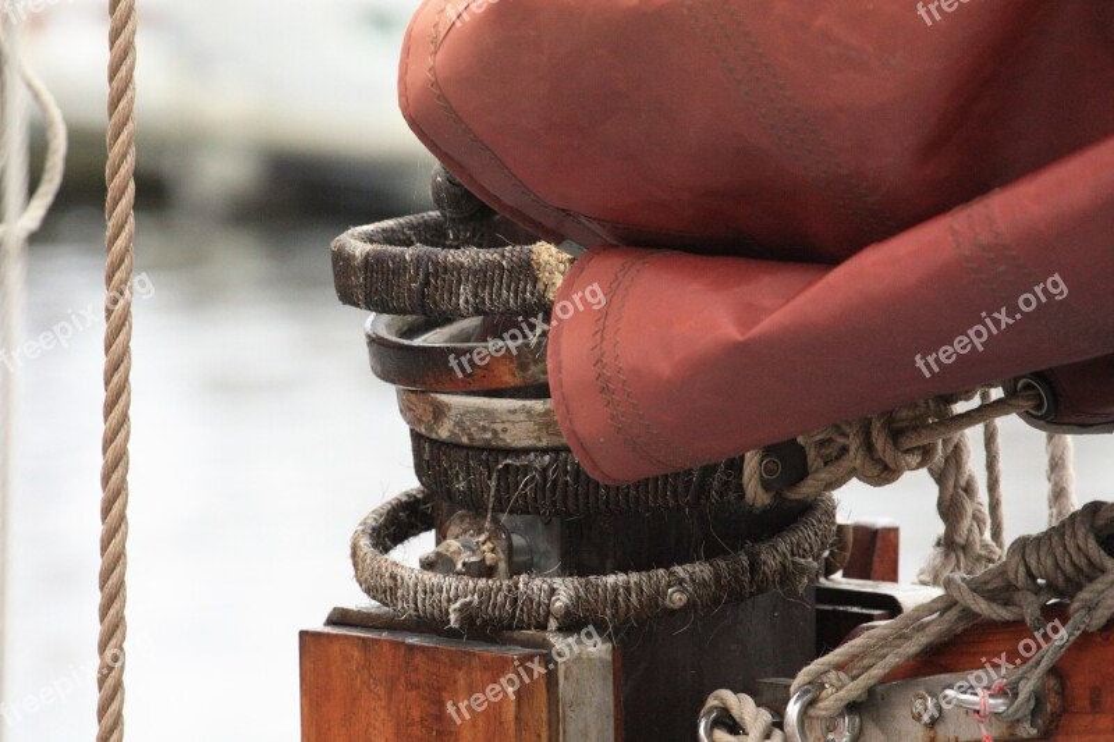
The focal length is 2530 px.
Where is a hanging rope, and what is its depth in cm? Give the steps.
Position in the image: (993, 476)
Edge pixels: (986, 389), (999, 550)
Span in pixels = sqrt((999 - 986)^2 + (550 - 389)^2) = 162 px
True span: about 10.3 cm
Distance = focal length * true span / span in pixels = 2530 * 10.3 / 162 = 160.9 cm
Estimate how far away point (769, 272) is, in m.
1.061
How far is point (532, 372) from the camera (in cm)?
131.5
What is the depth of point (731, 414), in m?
1.069
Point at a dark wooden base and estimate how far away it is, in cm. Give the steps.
Position in the image: (556, 698)
Edge pixels: (305, 693), (811, 656)
Span in pixels = sqrt((811 - 305)^2 + (693 - 656)^2) = 507 px
True span: about 26.2 cm
Distance = focal length * true span / span in pixels = 2530 * 26.2 / 507 = 130.7 cm
